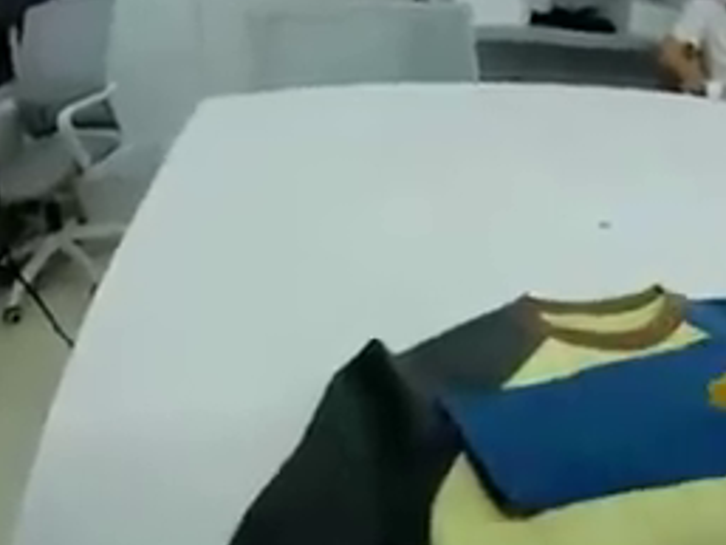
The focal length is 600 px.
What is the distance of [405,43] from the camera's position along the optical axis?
1119mm

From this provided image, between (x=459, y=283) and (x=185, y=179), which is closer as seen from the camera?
(x=459, y=283)

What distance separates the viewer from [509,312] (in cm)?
43.4

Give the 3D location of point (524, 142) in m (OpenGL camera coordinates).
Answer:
(0.212, 0.179, -0.779)

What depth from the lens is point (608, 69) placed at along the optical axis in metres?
2.546

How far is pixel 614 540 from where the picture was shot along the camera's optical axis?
0.263 meters

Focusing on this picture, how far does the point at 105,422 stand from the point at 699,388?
39.4 cm

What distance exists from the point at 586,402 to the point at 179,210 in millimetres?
465

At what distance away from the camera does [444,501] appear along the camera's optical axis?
29.5cm

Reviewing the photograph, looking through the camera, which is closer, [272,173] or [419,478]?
[419,478]

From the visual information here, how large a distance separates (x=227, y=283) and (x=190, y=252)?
2.95 inches

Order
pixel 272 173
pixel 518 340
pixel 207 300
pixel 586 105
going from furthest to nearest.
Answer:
pixel 586 105, pixel 272 173, pixel 207 300, pixel 518 340

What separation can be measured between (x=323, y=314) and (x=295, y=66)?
78.7 cm

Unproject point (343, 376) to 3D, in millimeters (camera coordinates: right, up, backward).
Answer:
(-13, -64, -366)

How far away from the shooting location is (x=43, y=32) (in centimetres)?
182.9

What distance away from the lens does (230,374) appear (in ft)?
1.300

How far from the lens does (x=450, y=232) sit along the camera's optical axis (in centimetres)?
55.4

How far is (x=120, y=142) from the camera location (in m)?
1.939

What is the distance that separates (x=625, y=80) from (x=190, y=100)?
1.999 m

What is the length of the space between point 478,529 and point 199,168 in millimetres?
584

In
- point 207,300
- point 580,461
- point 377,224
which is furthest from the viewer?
point 377,224

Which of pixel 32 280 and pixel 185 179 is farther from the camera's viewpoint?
pixel 32 280

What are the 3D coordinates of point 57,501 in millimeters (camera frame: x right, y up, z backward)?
(-188, -127, -306)
